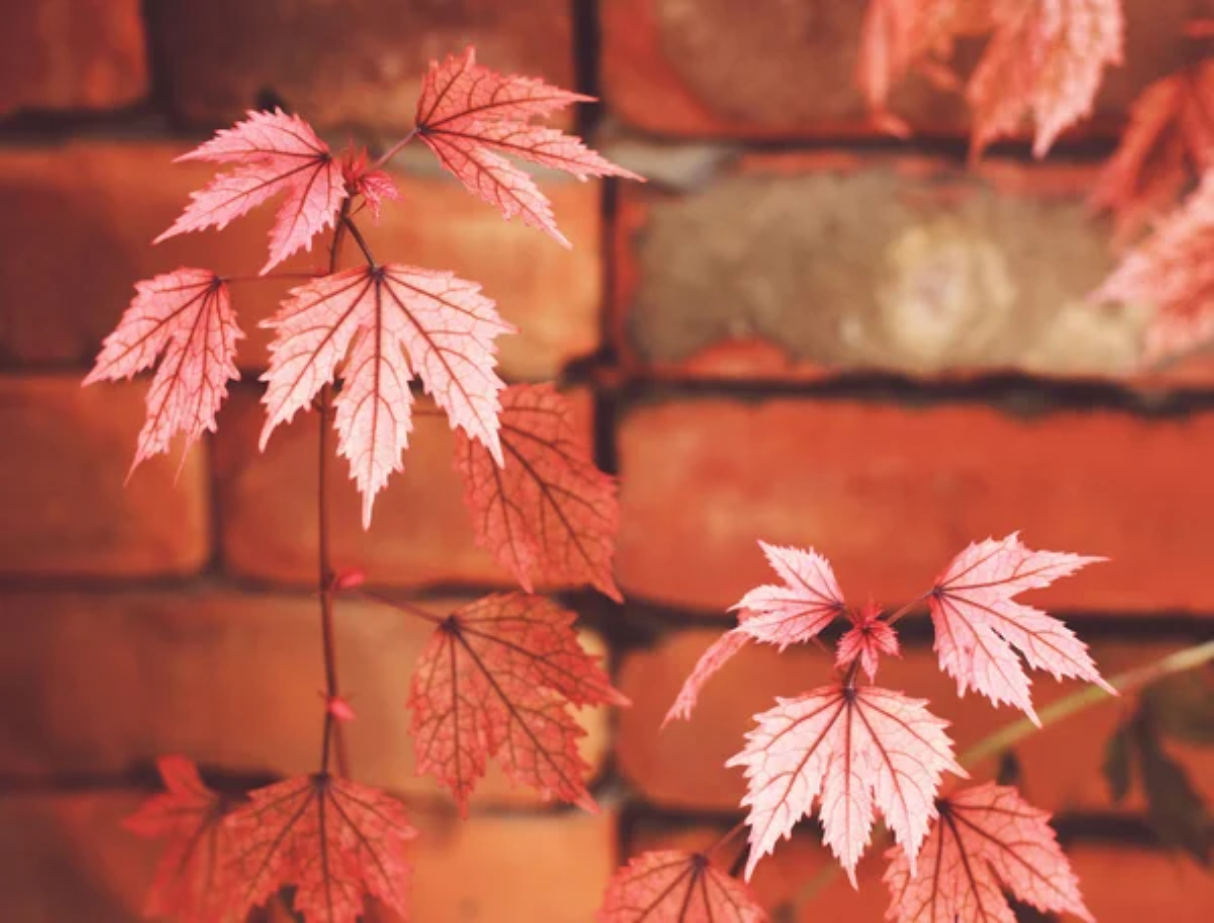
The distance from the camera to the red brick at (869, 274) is 587 mm.
